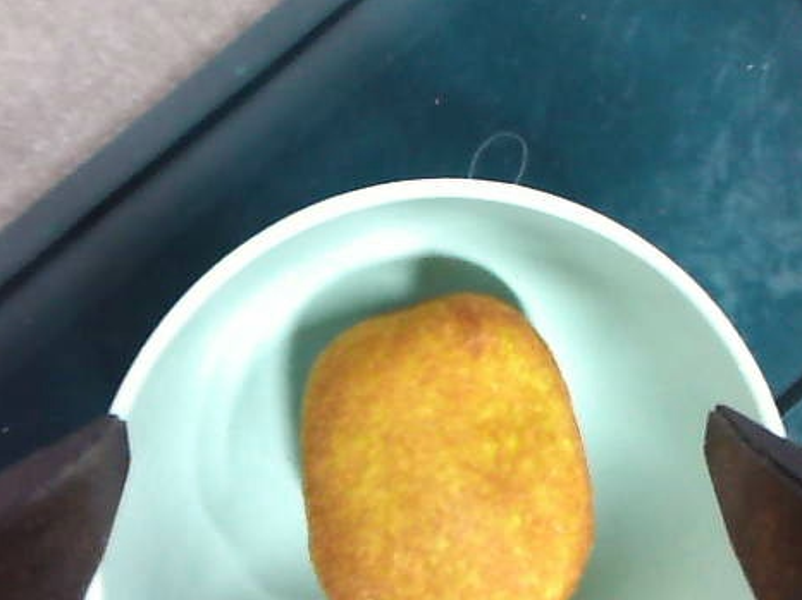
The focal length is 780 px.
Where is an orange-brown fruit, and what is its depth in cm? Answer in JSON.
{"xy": [448, 468], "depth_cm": 14.4}
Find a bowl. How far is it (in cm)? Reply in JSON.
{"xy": [202, 399], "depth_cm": 16.7}
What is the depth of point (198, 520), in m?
0.165
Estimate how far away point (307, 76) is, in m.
0.194
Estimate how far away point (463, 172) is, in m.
0.196
